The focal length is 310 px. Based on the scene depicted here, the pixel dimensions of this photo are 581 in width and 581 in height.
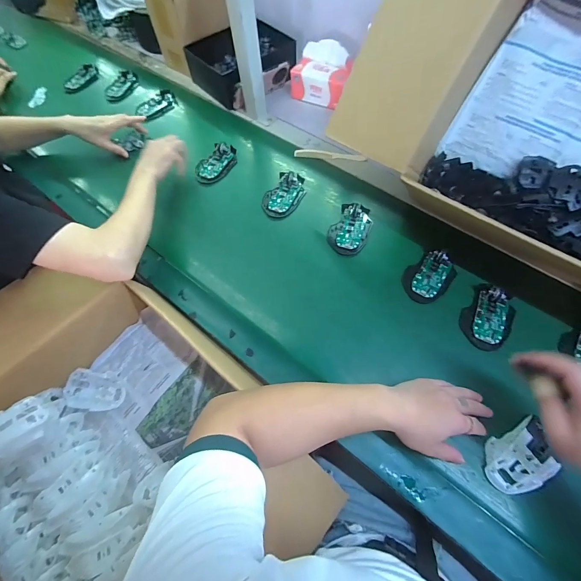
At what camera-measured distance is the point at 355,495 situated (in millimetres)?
496

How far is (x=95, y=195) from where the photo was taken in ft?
2.27

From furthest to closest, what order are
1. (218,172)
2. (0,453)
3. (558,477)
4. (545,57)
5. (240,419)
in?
(218,172) > (545,57) > (0,453) > (558,477) > (240,419)

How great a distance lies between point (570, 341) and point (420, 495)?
33.9 cm

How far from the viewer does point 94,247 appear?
0.46 meters

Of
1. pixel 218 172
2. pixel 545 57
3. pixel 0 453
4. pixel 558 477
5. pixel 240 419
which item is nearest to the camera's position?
pixel 240 419

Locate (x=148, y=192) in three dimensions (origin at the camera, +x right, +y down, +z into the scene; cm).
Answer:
(-25.7, -17.7, 55.9)

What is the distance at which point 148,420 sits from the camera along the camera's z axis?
54.9 cm

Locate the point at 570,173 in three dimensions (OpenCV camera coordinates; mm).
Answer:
(464, -195, 513)

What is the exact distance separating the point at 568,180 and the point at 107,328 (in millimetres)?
841

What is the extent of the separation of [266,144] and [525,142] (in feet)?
1.70

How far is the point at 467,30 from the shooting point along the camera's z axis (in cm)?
40.4

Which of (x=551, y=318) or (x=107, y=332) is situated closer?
(x=551, y=318)

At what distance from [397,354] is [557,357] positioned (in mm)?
201

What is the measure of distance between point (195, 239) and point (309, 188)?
264mm

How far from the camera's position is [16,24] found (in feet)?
3.41

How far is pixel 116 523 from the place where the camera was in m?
0.44

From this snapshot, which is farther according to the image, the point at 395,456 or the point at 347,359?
the point at 347,359

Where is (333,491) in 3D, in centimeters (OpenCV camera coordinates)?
(6.4, 29.8, 45.8)

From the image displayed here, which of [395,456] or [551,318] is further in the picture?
[551,318]

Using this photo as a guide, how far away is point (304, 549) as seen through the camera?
43.3 centimetres

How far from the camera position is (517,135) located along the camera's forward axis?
0.55 metres

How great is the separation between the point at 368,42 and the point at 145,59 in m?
0.76
